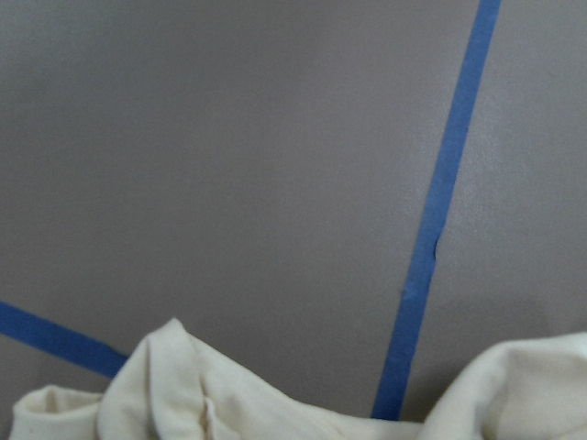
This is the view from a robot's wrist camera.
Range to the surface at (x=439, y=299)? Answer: 6.5 in
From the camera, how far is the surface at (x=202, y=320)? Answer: 6.1 in
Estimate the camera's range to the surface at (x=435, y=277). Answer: 6.5 in
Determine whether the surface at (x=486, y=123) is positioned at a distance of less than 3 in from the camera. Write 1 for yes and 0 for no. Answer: 0
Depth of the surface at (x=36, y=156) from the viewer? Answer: 6.6 in
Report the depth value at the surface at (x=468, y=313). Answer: 6.4 in
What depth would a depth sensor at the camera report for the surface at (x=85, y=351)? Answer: 5.9 in
